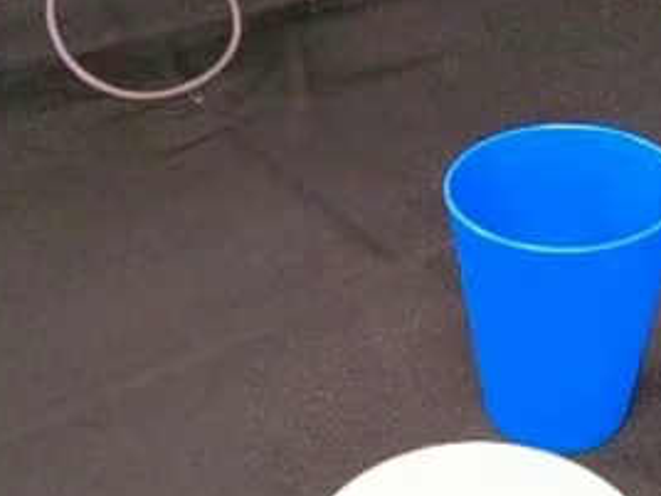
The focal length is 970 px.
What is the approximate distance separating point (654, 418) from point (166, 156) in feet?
0.866

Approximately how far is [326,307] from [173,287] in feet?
0.203

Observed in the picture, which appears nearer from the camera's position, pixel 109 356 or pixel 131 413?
pixel 131 413

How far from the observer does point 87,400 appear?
330mm

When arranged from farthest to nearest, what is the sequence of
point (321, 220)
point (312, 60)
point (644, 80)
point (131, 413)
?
point (312, 60)
point (644, 80)
point (321, 220)
point (131, 413)

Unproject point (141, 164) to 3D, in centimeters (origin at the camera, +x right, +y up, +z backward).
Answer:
(-8.6, 3.8, -45.9)

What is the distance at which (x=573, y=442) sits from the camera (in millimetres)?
279

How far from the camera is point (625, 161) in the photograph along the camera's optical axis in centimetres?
27.2

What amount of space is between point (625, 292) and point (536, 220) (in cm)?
5.8

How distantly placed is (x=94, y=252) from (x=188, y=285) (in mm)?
50

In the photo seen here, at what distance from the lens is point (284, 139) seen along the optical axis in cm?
46.5

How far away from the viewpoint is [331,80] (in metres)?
0.511

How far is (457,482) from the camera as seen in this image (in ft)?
0.559

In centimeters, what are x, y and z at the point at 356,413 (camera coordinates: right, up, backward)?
(0.9, -5.3, -31.0)

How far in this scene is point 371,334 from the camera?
1.118ft

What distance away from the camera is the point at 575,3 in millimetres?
561

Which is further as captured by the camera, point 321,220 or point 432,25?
point 432,25

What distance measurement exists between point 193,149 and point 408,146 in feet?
0.331

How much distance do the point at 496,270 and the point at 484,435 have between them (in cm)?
7.4

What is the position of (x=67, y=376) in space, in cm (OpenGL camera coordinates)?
(-9.0, -4.5, -34.1)

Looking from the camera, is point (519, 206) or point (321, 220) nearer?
point (519, 206)

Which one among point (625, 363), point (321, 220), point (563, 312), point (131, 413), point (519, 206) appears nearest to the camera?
point (563, 312)

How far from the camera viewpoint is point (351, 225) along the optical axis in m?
0.399
